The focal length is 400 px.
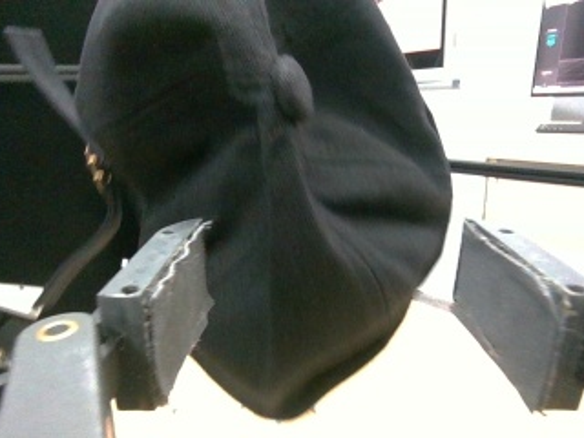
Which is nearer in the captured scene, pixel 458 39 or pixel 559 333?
pixel 559 333

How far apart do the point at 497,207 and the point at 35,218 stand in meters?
1.529

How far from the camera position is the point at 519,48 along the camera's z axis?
1551 millimetres

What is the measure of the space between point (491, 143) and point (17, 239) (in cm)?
158.6

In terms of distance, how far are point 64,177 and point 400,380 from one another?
1.135 m

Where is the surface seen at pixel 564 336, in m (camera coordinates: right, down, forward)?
(0.048, 0.021, 0.069)

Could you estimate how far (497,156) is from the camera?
1387 mm

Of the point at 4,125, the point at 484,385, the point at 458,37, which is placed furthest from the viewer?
the point at 458,37

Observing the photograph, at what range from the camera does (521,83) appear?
159.9cm

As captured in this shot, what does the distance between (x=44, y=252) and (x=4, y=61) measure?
54.3 centimetres

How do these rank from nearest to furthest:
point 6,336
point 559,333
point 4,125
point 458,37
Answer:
1. point 559,333
2. point 6,336
3. point 4,125
4. point 458,37

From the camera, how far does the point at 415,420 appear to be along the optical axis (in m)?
0.401

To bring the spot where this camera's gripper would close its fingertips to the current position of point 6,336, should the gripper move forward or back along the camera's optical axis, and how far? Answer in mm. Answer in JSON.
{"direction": "forward", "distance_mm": 235}

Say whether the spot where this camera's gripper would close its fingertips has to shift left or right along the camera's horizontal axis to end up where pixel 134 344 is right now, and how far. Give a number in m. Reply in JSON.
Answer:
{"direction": "left", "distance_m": 0.040}

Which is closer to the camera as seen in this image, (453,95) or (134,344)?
(134,344)

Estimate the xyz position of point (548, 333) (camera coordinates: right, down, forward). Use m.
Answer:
(0.047, 0.021, 0.071)

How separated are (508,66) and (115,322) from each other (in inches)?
72.19

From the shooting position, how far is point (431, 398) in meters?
0.426

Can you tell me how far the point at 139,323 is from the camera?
2.82 inches

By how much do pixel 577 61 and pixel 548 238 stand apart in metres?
0.684

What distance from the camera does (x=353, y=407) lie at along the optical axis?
0.422 meters

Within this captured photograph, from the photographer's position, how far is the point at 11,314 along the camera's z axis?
0.345 meters

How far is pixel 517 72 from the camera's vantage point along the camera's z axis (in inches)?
62.04

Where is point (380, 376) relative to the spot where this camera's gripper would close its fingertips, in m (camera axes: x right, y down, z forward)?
(0.095, 0.179, 0.354)

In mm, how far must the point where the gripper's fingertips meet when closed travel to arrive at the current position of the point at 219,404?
394

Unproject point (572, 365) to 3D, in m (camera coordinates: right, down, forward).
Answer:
(0.051, 0.027, 0.070)

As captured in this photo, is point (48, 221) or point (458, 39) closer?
point (48, 221)
